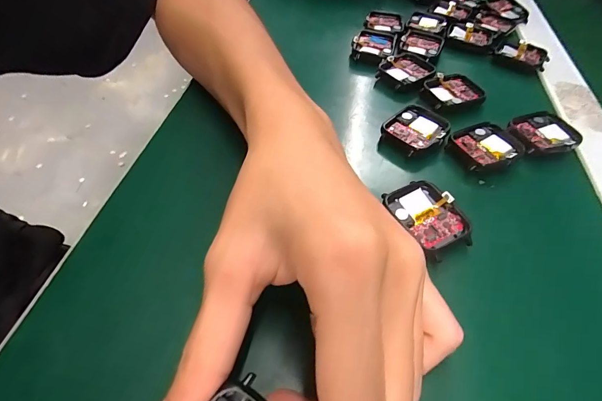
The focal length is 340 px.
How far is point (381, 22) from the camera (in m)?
0.34
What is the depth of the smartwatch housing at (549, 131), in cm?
24.5
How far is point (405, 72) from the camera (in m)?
0.28
